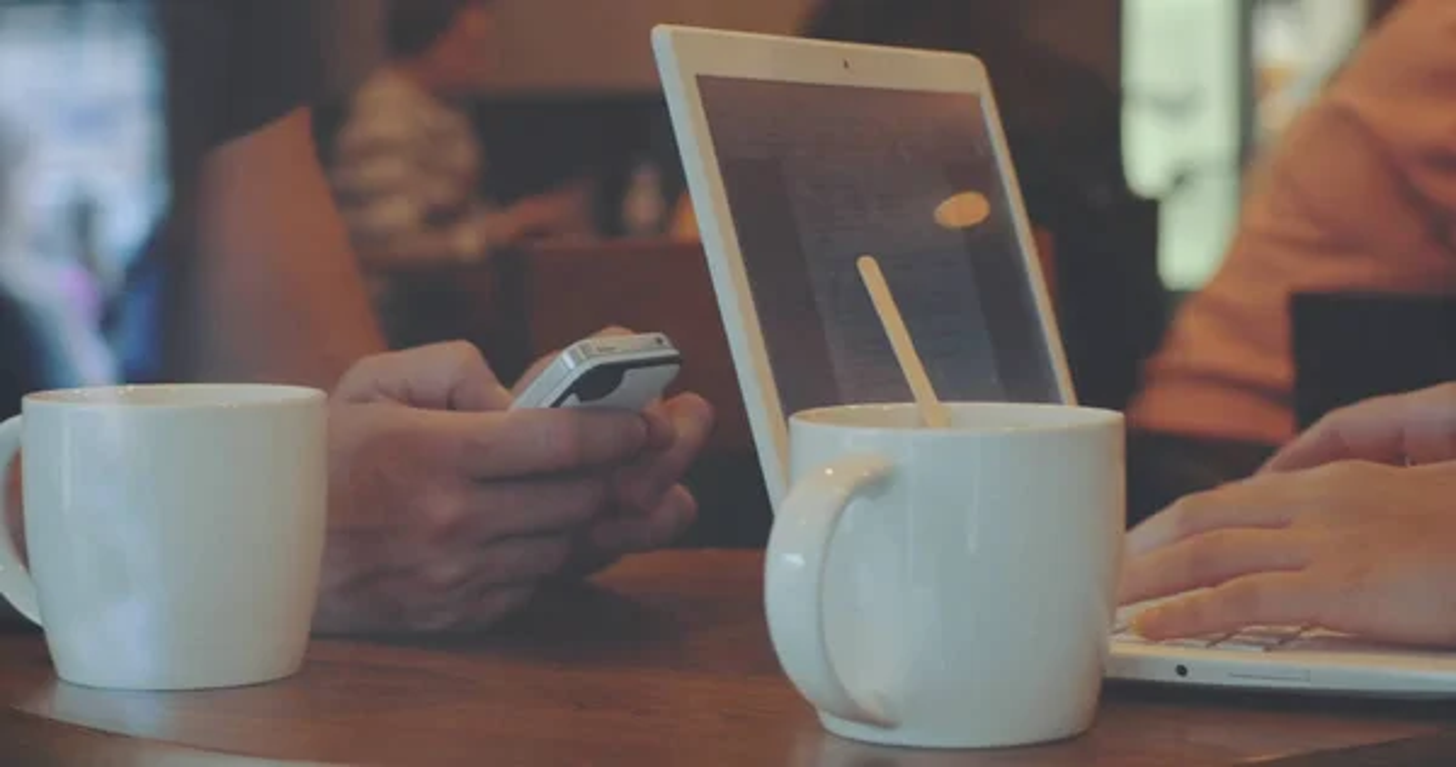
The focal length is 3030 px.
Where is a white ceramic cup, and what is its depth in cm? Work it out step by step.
Pixel: (950, 571)
Opposite edges: (782, 663), (1122, 474)
Size in pixels = sqrt((1122 - 782)^2 + (663 - 474)^2) = 389 px
Actual size ≈ 12.3 cm
Distance from the camera = focal length * actual size / size in pixels = 3030 * 12.3 / 389 = 95.8 cm
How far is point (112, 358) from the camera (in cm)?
131.7
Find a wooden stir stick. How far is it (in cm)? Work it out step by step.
Pixel: (903, 345)
Opposite edges: (862, 256), (940, 428)
Size in pixels = sqrt((940 - 862)^2 + (428 - 256)^2) = 189 px
Actual size ≈ 6.4 cm
Distance from the camera = focal length * actual size / size in pixels = 3030 * 6.4 / 189 = 102.6 cm
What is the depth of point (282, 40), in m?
1.37
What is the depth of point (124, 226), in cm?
133.0
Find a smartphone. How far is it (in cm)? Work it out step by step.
Pixel: (605, 375)
Opposite edges: (515, 399), (680, 358)
Size in pixels = sqrt((680 - 515)^2 + (399 - 358)^2) = 170 px
Actual size ≈ 6.4 cm
Distance from the camera = focal length * actual size / size in pixels = 3030 * 6.4 / 170 = 114.1 cm
